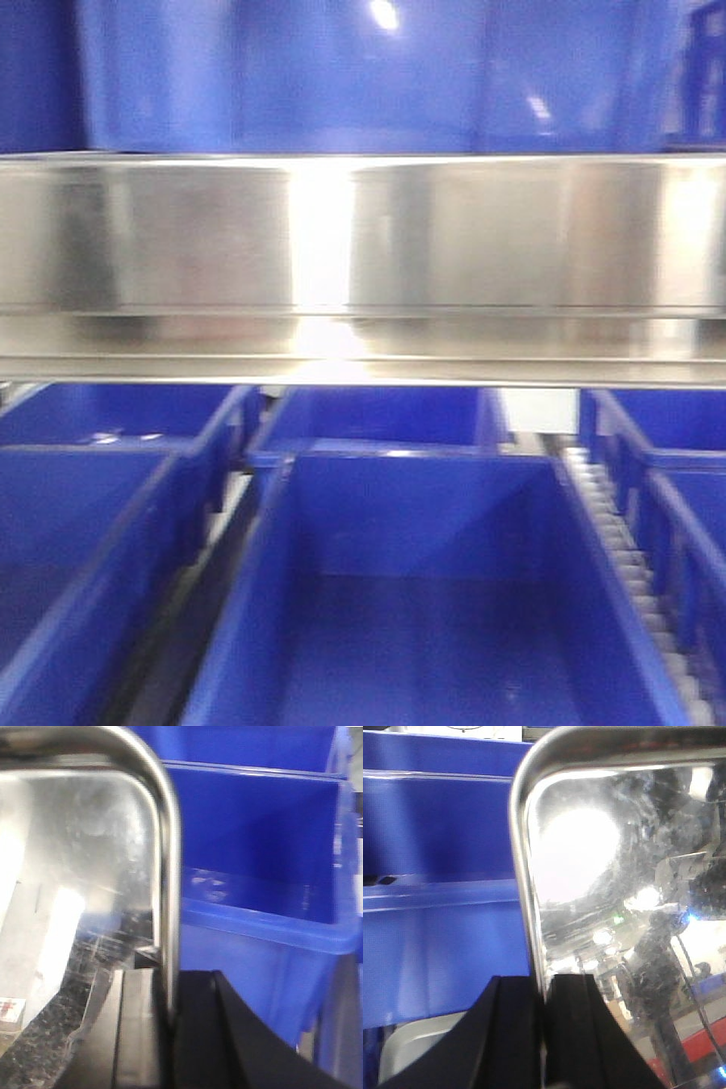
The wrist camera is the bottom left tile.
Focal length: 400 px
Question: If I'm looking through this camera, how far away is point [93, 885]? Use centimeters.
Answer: 16.7

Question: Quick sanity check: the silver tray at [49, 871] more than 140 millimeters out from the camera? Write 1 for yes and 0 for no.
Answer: 1

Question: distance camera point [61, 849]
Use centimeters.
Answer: 17.5

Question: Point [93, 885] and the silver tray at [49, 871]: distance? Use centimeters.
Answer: 2.6

